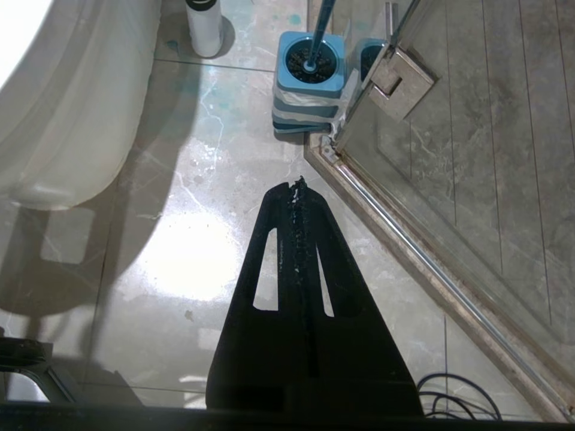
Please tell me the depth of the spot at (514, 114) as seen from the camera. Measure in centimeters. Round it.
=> 38cm
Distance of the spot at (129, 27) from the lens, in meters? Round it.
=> 0.47m
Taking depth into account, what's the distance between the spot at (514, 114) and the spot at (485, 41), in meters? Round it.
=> 0.08m
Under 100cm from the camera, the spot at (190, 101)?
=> Yes
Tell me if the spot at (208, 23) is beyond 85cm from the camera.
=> No
